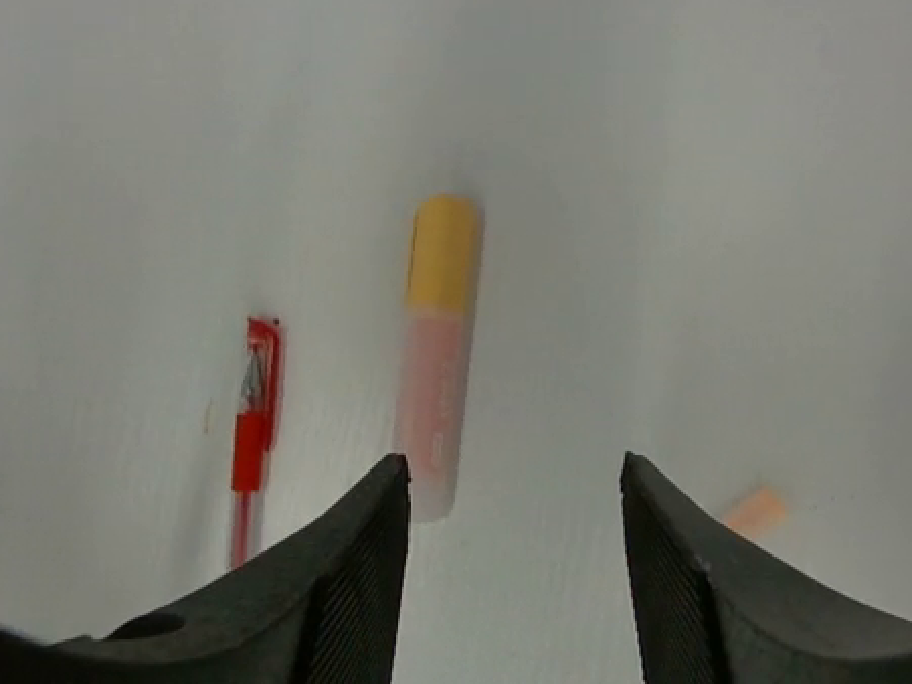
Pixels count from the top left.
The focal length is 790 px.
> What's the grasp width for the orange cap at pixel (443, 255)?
About 0.023 metres.
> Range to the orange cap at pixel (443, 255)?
The depth is 0.284 metres.
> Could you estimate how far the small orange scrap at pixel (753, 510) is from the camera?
Roughly 0.282 metres from the viewpoint.
